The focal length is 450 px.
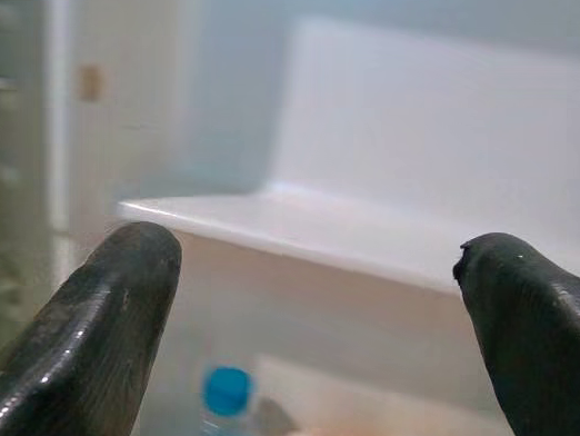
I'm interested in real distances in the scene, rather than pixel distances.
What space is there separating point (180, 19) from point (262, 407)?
0.235 meters

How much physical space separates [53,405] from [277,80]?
212mm

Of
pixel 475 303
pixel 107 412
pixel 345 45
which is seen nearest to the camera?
pixel 107 412

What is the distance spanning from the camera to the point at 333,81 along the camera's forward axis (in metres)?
0.235

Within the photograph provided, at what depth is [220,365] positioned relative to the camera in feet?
0.912

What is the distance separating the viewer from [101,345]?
61 mm

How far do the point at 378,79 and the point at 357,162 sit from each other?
44 millimetres

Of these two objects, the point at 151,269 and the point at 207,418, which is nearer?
the point at 151,269

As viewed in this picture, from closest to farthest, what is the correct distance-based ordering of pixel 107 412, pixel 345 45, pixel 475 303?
pixel 107 412 → pixel 475 303 → pixel 345 45

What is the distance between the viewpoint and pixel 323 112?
24.0 centimetres

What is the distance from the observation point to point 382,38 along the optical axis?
0.225m

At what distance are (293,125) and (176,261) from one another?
0.539 ft

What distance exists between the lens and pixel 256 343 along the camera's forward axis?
27.7 cm

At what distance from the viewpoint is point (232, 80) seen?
0.243 meters

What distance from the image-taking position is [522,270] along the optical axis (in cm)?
7.9

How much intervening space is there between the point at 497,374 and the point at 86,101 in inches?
7.36

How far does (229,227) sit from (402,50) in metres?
0.124

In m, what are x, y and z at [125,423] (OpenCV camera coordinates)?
(-0.026, 0.032, 0.068)

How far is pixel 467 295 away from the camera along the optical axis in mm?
98

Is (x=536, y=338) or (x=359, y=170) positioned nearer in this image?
(x=536, y=338)

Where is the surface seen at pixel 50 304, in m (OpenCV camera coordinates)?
(-0.035, 0.012, 0.062)

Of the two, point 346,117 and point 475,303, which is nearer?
point 475,303

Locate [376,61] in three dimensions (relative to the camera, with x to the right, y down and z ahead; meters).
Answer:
(0.044, -0.080, 0.228)
